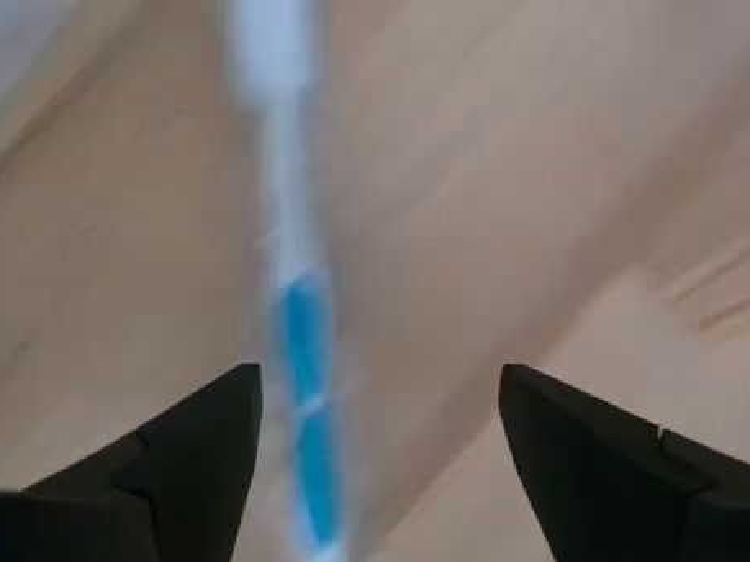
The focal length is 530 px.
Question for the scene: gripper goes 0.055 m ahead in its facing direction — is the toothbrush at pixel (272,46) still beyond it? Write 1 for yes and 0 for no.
0
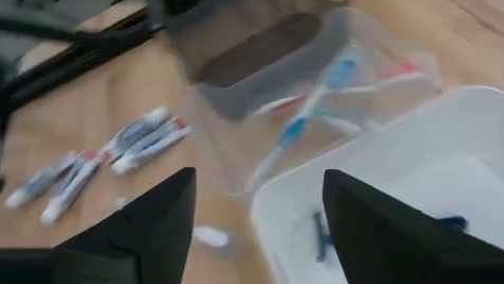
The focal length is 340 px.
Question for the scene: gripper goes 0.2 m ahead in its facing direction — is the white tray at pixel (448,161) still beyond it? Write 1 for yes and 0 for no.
0
